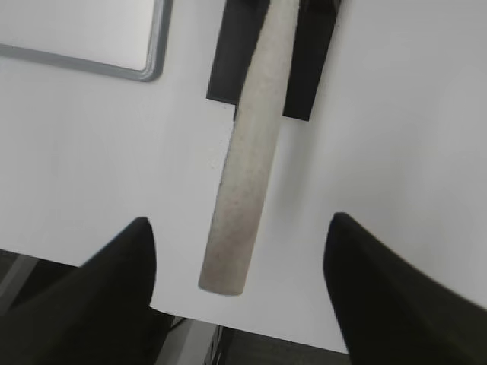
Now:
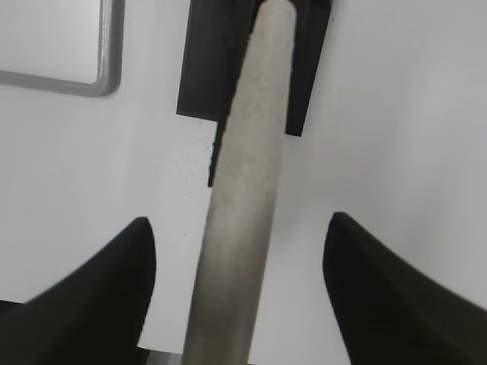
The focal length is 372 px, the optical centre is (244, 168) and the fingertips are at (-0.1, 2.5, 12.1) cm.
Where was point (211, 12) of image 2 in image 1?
[240, 13]
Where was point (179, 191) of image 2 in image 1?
[202, 167]
